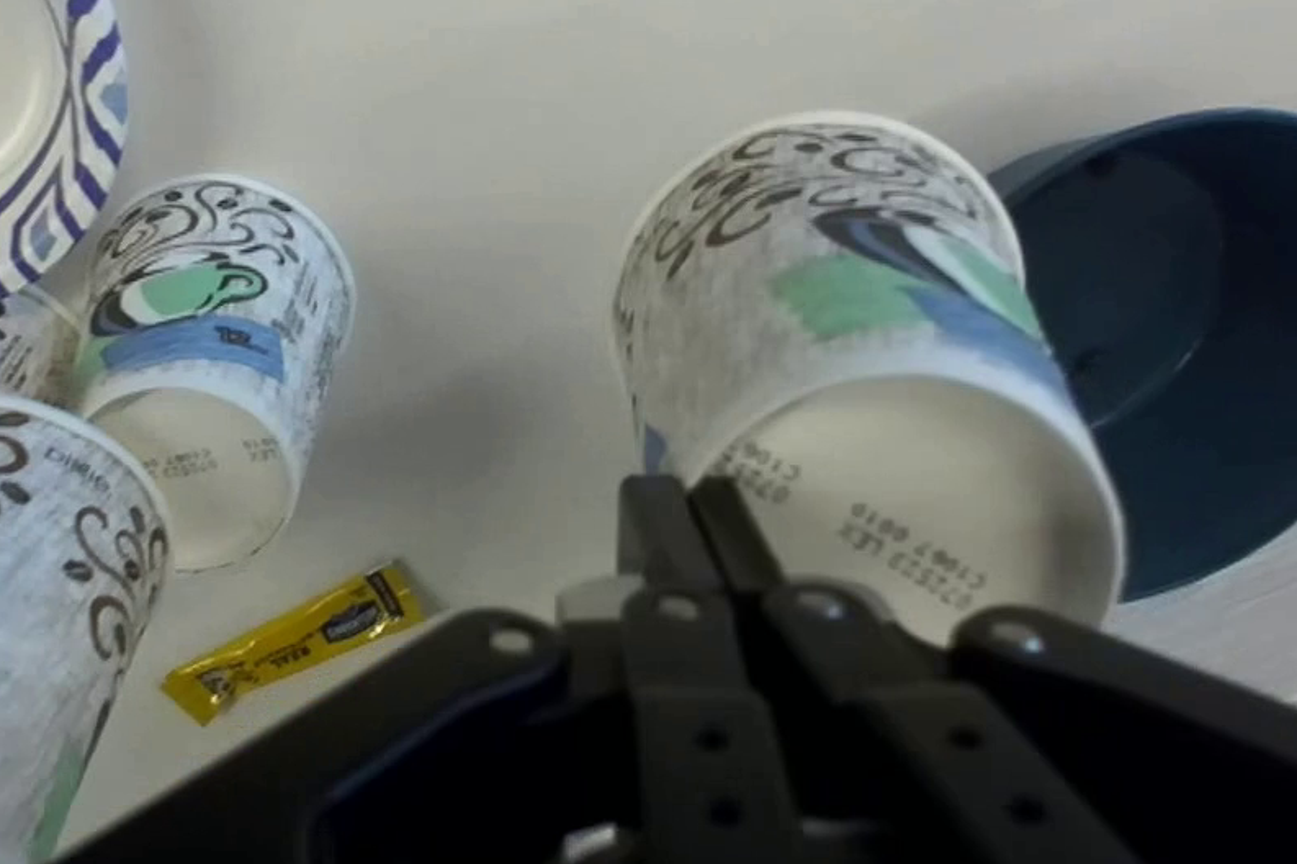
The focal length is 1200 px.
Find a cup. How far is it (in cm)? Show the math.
Position in the image: (219, 323)
Edge pixels: (87, 334), (319, 408)
Apparent size = sqrt((319 - 87)^2 + (408 - 334)^2) = 244 px
True size ≈ 6.5 cm
Distance from the camera = focal length * true size / apparent size = 1200 * 6.5 / 244 = 32.0 cm
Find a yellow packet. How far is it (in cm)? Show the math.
Position in the image: (365, 609)
Edge pixels: (173, 700), (412, 587)
Apparent size = sqrt((412 - 173)^2 + (700 - 587)^2) = 264 px
True size ≈ 11.1 cm
Distance from the camera = focal length * true size / apparent size = 1200 * 11.1 / 264 = 50.5 cm
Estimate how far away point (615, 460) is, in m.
0.45
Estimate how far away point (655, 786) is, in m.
0.09
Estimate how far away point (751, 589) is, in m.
0.14
